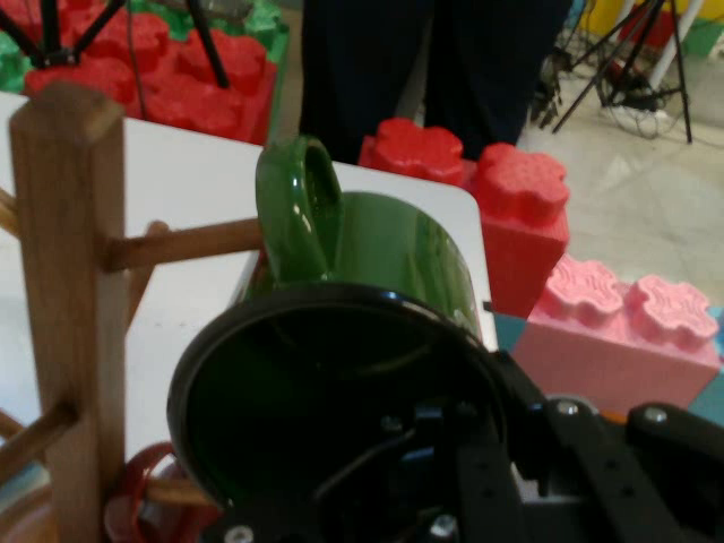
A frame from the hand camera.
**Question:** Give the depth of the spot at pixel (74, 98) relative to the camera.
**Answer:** About 17.8 centimetres.

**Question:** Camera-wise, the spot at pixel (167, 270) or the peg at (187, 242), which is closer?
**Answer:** The nearer one is the peg at (187, 242).

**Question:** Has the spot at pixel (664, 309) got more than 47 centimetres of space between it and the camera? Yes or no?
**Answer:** yes

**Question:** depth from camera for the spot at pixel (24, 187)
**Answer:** Depth: 18.1 centimetres.

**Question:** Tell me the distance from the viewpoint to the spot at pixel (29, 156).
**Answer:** The spot at pixel (29, 156) sits about 17.4 centimetres away.

